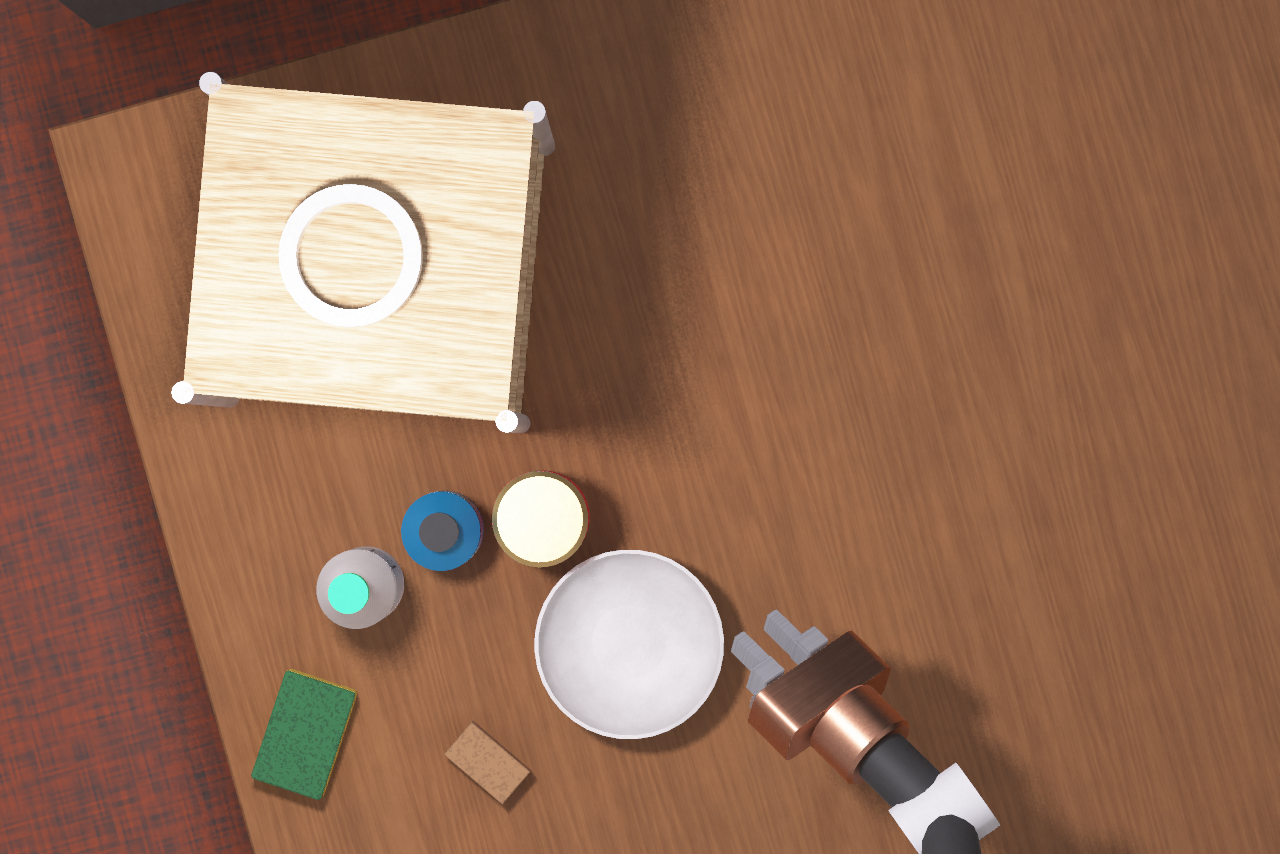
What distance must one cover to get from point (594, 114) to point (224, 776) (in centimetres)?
102.5

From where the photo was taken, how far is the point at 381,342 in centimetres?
329.5

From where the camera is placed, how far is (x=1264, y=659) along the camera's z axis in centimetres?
367.4

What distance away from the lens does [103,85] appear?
4441 mm

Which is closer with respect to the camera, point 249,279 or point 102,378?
point 249,279

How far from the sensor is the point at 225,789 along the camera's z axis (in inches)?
174.75

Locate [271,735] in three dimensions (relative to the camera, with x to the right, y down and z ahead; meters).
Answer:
(-0.289, 0.242, 3.638)

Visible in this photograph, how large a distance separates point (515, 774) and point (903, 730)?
33.6 cm

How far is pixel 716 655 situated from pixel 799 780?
0.127 meters

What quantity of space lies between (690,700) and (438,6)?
1036 millimetres

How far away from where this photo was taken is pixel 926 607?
12.055 feet

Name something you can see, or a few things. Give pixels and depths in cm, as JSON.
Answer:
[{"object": "sponge", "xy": [304, 734], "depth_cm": 363.8}]

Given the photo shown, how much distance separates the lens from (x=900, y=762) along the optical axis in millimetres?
3469

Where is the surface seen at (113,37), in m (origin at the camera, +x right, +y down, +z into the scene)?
(-0.504, -0.373, 4.441)

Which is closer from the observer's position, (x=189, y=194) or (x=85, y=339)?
(x=189, y=194)

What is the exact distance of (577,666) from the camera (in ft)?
12.026

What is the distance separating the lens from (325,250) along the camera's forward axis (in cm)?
329.5

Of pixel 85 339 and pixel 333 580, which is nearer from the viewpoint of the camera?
pixel 333 580
